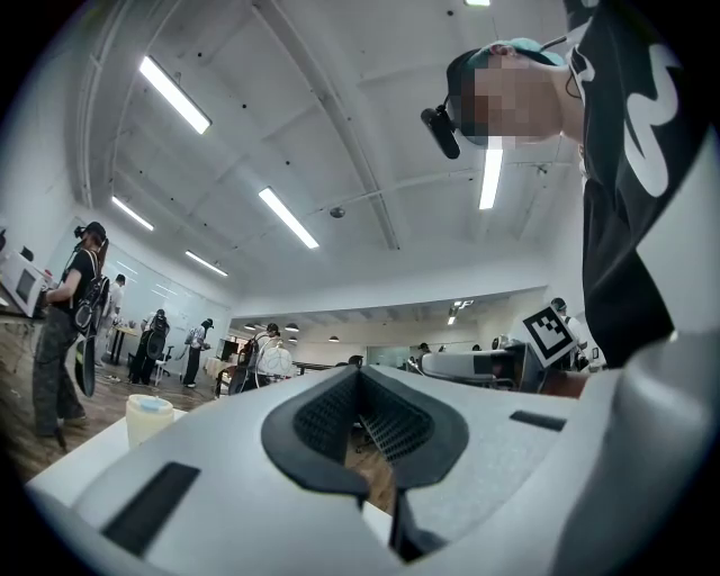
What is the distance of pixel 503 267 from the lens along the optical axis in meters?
2.44

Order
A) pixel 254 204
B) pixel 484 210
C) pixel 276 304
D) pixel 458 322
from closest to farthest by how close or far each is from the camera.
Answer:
pixel 484 210 < pixel 254 204 < pixel 276 304 < pixel 458 322

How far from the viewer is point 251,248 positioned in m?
4.00

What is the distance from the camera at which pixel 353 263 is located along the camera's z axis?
3720mm

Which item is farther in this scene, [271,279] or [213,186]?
[271,279]

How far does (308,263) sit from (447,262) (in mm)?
3227

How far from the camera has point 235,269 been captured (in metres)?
4.87

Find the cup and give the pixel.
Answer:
(146, 419)

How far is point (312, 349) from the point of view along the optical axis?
18.801 feet

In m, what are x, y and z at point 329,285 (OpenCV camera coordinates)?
(-0.632, 0.030, 3.757)

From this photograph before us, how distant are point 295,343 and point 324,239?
14.630 ft

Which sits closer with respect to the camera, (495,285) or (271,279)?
(495,285)

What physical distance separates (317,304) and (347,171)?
265.6 centimetres

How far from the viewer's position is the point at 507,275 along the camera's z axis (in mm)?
2368

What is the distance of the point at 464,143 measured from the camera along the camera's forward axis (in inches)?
61.75

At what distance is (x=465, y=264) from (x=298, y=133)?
3.36 metres

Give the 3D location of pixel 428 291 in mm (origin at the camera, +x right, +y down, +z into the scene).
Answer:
(1259, 144, 2868)

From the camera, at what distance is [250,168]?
2.14 meters
